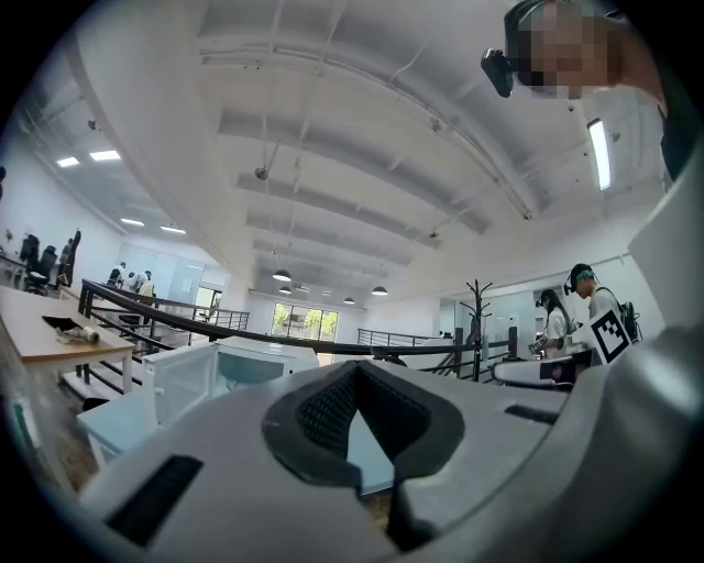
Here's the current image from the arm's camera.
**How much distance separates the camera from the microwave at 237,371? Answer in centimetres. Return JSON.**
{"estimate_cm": 73}

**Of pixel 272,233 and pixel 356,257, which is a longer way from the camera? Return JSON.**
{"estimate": "pixel 356,257"}

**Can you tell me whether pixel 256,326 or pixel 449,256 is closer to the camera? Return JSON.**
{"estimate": "pixel 449,256"}

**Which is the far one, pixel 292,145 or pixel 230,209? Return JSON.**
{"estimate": "pixel 230,209"}

